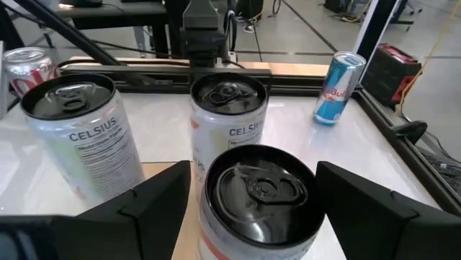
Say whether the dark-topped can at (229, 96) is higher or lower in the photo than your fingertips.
higher
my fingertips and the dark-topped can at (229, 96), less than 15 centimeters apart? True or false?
true
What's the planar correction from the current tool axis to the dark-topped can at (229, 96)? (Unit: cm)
1.5 centimeters to the left / 2.0 centimeters up
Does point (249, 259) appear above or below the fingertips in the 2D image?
below
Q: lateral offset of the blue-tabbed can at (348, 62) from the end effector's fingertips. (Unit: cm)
18.3 centimeters to the right
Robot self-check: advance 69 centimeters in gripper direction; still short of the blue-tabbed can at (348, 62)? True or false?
false
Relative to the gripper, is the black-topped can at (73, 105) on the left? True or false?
true
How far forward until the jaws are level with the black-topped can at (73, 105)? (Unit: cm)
4.7 centimeters
